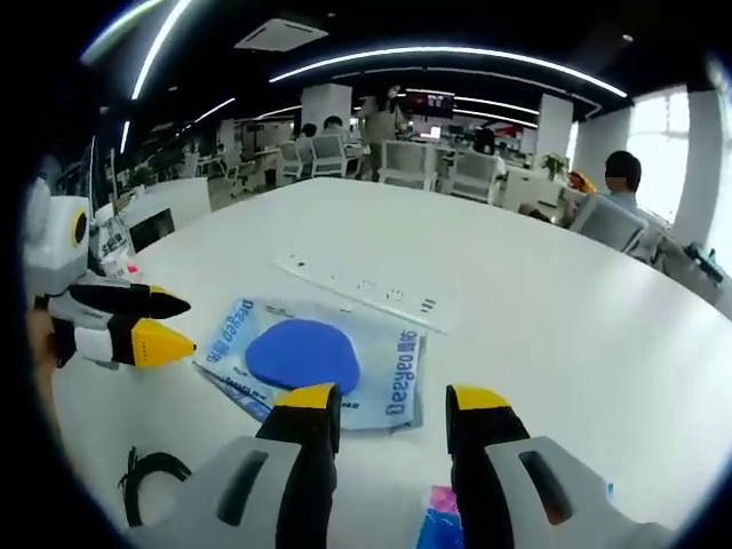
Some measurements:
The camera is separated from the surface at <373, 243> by 43.4 cm.
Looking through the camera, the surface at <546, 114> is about 339.6 cm away.
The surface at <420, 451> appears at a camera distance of 15.0 cm.
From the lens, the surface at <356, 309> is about 28.4 cm away.
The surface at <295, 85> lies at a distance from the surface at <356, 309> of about 611.0 cm.
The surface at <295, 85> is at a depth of 392.1 cm.
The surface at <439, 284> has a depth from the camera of 33.6 cm.
